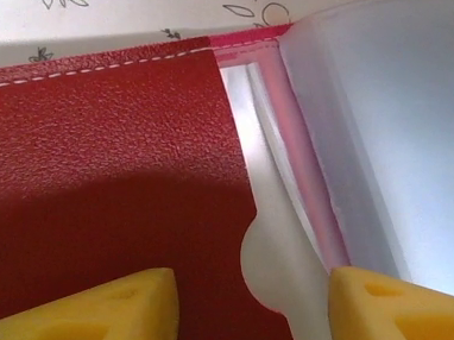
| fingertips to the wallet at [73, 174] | 4.3 centimeters |
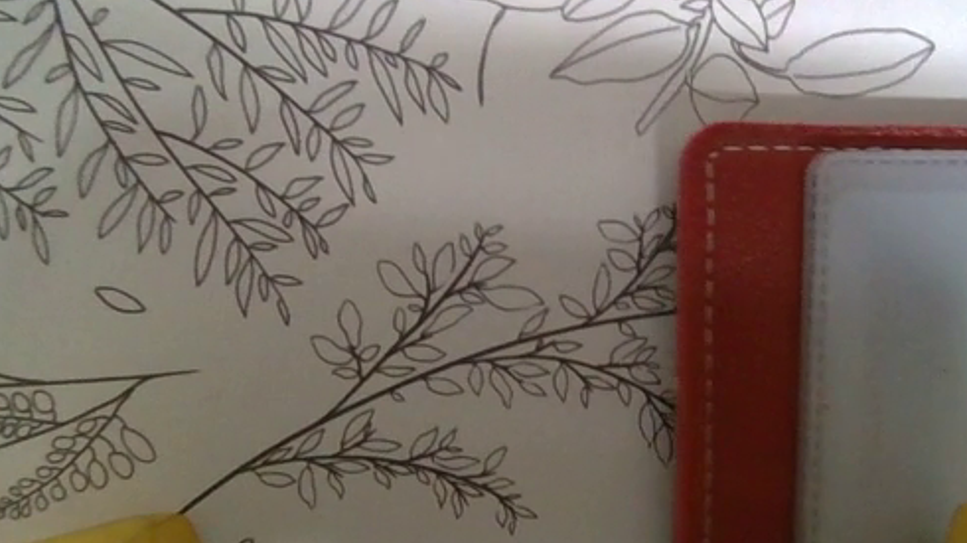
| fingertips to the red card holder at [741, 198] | 4.6 centimeters |
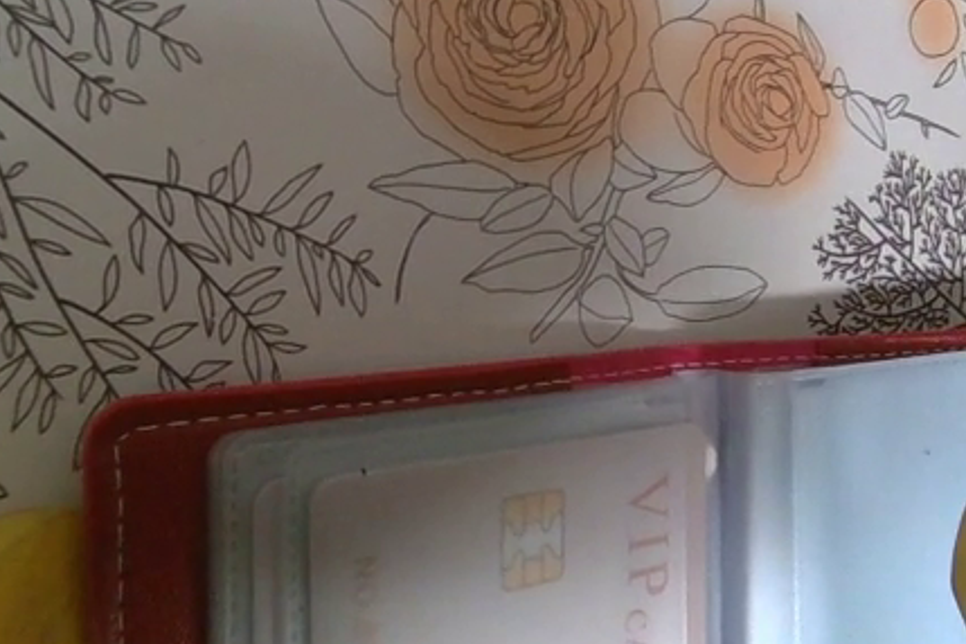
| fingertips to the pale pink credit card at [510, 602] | 1.4 centimeters |
